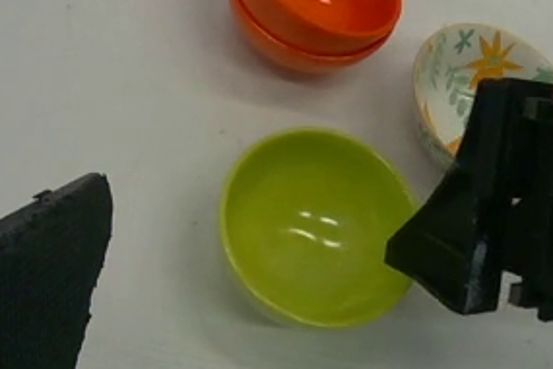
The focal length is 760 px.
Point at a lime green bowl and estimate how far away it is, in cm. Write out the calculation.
Location: (311, 212)
Edge pixels: (311, 324), (322, 130)
Apparent size = √((322 − 311)² + (324 − 130)²) = 194 px
Actual size ≈ 10.3 cm
Depth = focal length × actual size / apparent size = 760 × 10.3 / 194 = 40.4 cm
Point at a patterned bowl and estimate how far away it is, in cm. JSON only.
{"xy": [466, 53], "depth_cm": 52.4}
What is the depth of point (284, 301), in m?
0.39
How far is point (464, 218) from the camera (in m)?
0.33
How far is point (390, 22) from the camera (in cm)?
46.7
